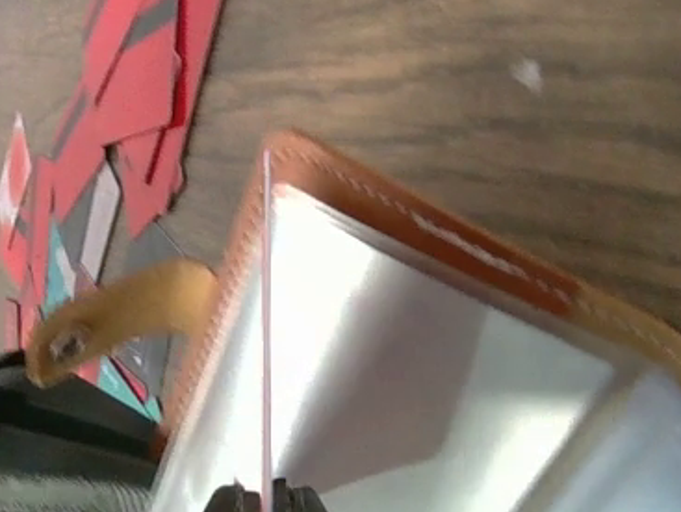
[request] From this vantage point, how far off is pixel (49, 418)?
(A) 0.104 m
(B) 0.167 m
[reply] B
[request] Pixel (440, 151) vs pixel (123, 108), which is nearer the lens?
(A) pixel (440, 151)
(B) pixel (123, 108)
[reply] A
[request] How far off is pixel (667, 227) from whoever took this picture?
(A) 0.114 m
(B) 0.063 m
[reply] A
